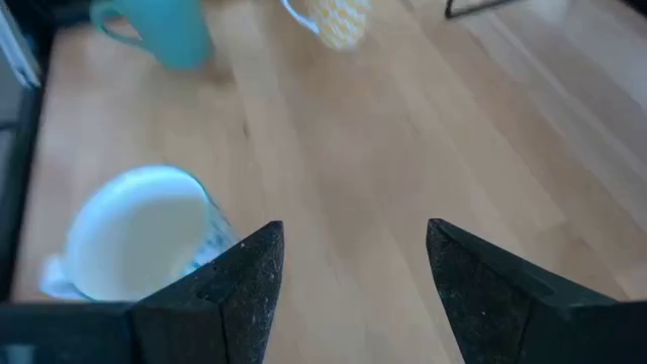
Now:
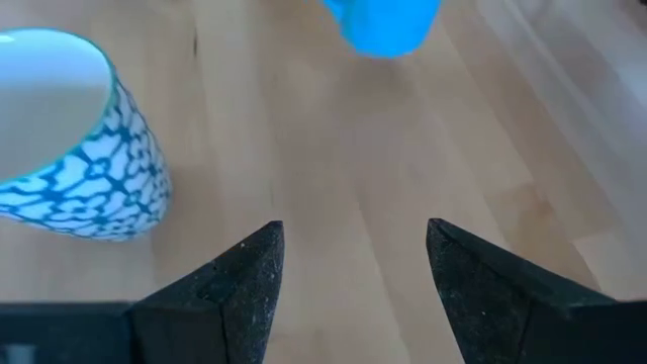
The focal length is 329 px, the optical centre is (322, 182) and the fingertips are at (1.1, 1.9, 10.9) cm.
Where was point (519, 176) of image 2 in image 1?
[550, 216]
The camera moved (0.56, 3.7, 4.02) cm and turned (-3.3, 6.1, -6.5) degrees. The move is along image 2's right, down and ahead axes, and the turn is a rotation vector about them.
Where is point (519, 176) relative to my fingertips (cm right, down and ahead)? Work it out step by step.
In image 1: (550, 216)
Lens distortion: small
With the camera's turn undone = (550, 216) rotated by (3.3, -6.1, 6.5) degrees = (497, 217)
Shift in y = 217 - 176 = 41 px
Pixels from centre = 217 - 182 = 35 px
Depth = (focal length * move down - pixels from centre * move ahead) / shift = (329 * 3.7 - 35 * 4.02) / 41 = (1217.3 - 140.7) / 41 = 1076.6 / 41 = 26.3 cm
Right of the camera ~ 15.9 cm
Down from the camera ~ -0.5 cm
From the fingertips = (right, down, depth) - fingertips = (15.9, -0.5, 26.3) - (1.1, 1.9, 10.9) = (14.8, -2.4, 15.4) cm
Between the fingers? no
